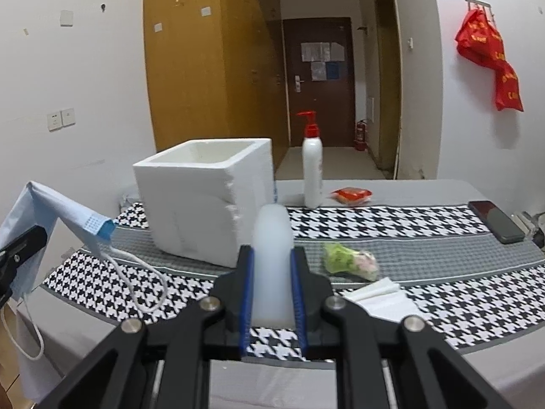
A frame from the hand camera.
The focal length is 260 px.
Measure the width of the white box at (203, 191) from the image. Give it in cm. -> Around 22.4 cm across.
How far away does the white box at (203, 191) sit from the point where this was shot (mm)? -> I'd estimate 342 mm.
